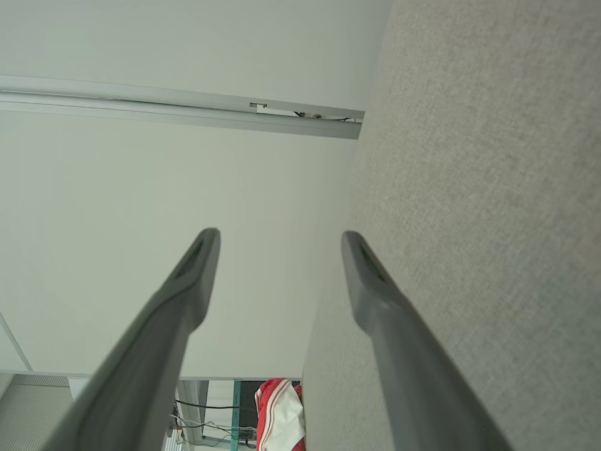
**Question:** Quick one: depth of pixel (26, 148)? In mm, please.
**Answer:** 634

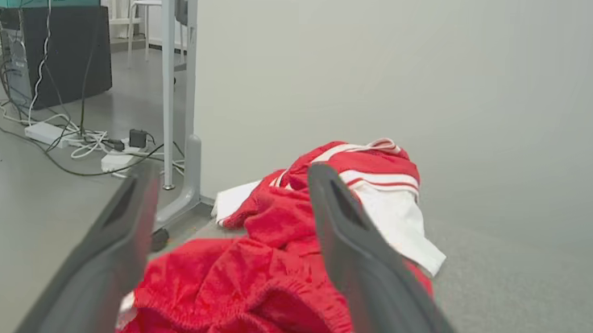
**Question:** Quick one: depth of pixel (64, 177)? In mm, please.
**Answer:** 1250

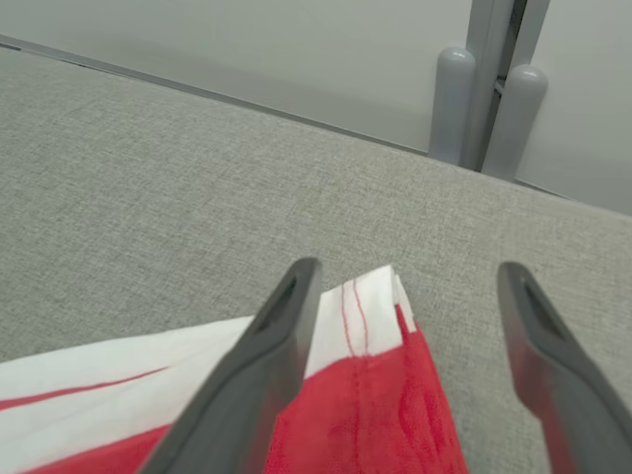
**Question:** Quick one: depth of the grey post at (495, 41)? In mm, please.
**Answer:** 385

